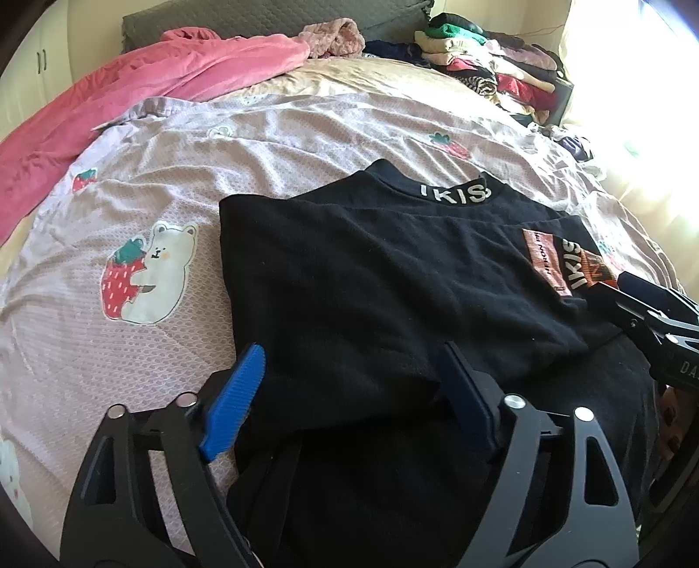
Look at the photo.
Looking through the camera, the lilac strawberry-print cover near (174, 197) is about 20 centimetres away.
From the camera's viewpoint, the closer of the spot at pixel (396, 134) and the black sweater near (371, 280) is the black sweater near (371, 280).
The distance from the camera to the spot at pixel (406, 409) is 11 centimetres.
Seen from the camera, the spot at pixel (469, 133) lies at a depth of 35 centimetres.
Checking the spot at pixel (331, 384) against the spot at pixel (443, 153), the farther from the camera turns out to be the spot at pixel (443, 153).
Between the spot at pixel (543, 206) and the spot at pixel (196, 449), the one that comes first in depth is the spot at pixel (196, 449).
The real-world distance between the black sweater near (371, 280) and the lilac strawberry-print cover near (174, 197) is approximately 19 centimetres.
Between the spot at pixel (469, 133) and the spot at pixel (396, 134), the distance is 14 centimetres.
